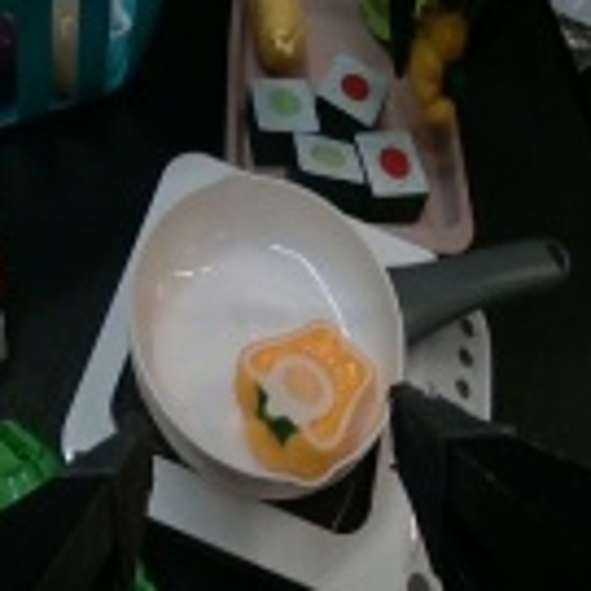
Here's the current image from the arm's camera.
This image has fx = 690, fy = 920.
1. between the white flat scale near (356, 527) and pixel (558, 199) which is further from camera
Pixel (558, 199)
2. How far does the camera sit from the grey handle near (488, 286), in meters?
Roughly 0.324 m
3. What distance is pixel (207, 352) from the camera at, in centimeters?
Roughly 29.1 cm
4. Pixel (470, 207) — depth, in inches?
Roughly 17.0 in
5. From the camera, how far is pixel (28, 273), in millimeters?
Roughly 349 mm
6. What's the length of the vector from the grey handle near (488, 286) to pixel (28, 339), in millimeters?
Roughly 222 mm
